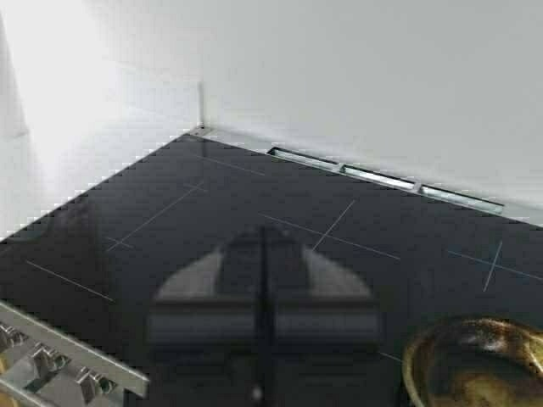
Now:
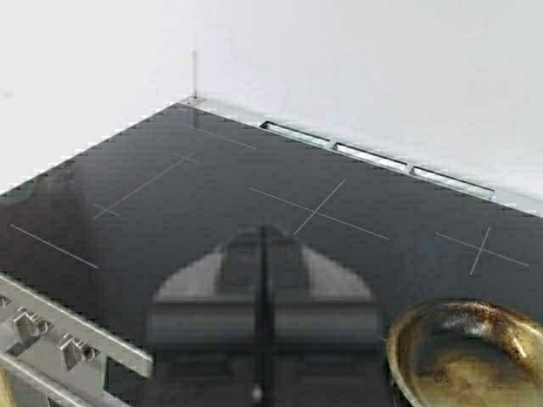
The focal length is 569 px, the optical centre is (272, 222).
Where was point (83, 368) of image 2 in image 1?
[102, 401]
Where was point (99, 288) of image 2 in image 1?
[114, 321]
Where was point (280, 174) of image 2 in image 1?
[289, 199]
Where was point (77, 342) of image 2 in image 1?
[94, 376]
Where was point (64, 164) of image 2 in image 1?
[77, 197]
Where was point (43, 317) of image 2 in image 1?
[60, 352]
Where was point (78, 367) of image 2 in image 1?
[96, 401]
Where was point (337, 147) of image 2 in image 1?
[344, 169]
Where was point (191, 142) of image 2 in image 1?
[200, 171]
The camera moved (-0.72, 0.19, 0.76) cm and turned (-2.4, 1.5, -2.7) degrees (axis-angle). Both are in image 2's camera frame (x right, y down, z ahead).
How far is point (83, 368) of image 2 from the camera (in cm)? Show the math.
In image 1: (102, 401)
Lens distortion: small
Corrected for the turn = (102, 401) rotated by (2.4, -1.5, 2.7) degrees = (80, 368)
Shift in x = 80 − 83 = -3 px, too small to triangulate
Depth by eye ≈ 68.8 cm
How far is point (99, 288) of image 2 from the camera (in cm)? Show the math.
In image 1: (114, 321)
Lens distortion: small
Corrected for the turn = (114, 321) rotated by (2.4, -1.5, 2.7) degrees = (95, 289)
Shift in x = 95 − 99 = -4 px, too small to triangulate
Depth by eye ≈ 65.6 cm
